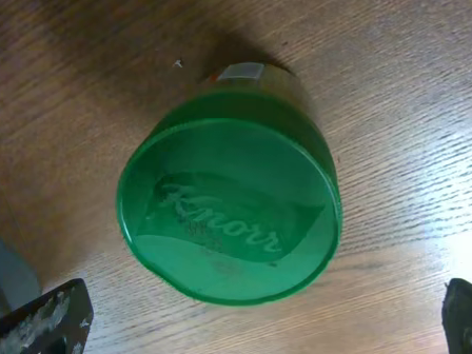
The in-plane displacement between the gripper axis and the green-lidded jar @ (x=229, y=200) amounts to zero inches to the left and one inch up.
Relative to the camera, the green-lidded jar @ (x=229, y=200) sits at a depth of four inches.
